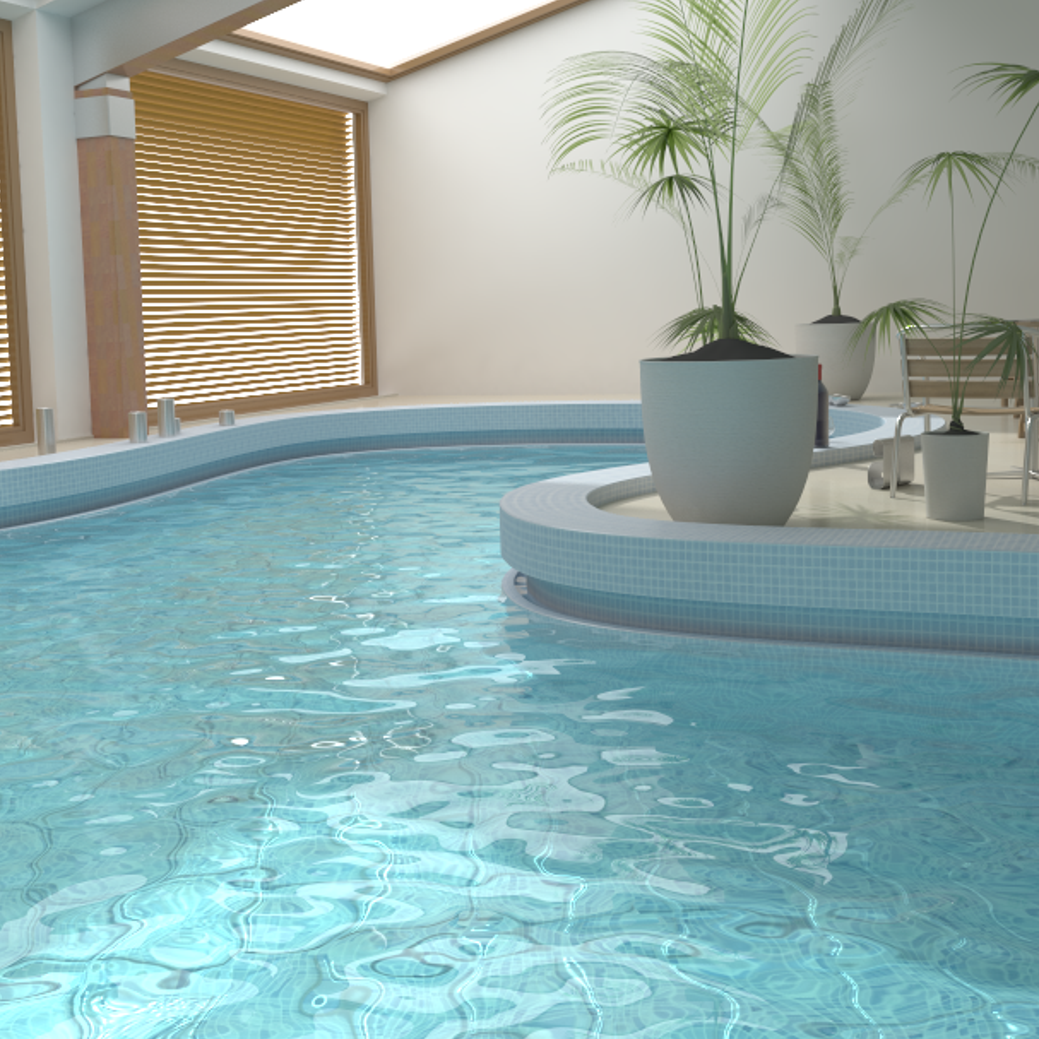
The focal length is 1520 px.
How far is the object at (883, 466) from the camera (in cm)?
685.5
